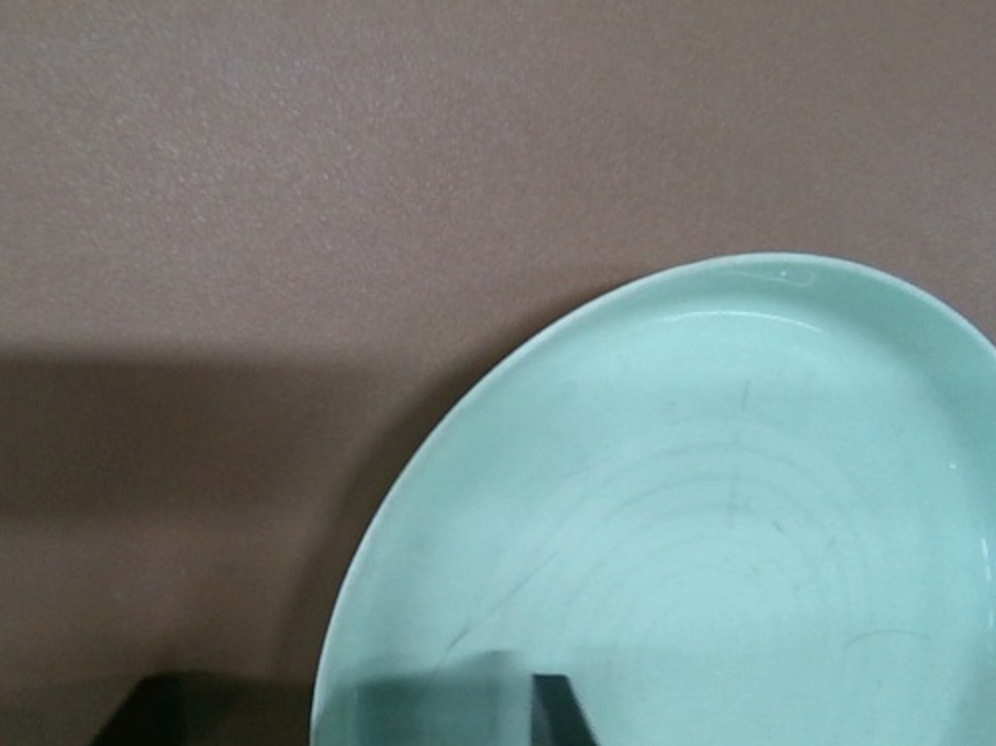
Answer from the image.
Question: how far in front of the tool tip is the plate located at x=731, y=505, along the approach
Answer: ~0.7 cm

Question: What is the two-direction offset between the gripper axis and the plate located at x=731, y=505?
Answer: 8.2 cm to the right, then 4.2 cm up

